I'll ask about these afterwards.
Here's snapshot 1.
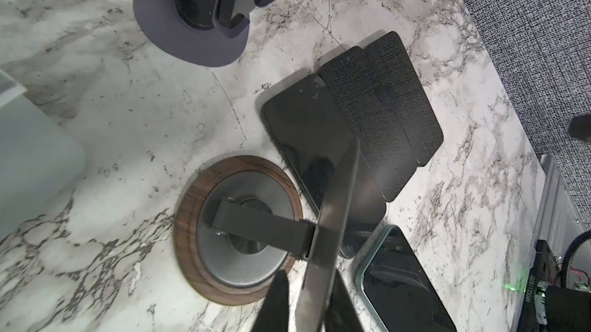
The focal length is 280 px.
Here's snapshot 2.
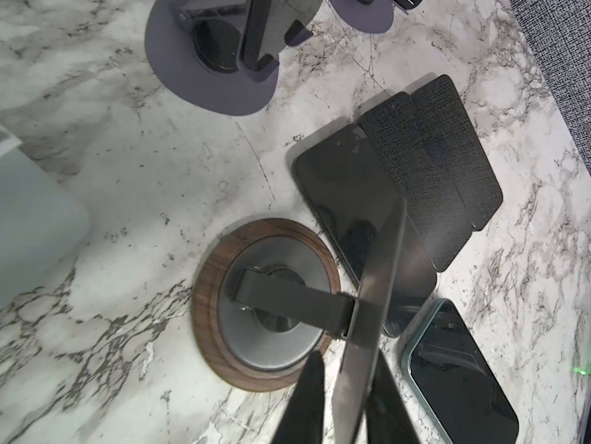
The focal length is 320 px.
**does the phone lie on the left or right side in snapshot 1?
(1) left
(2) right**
2

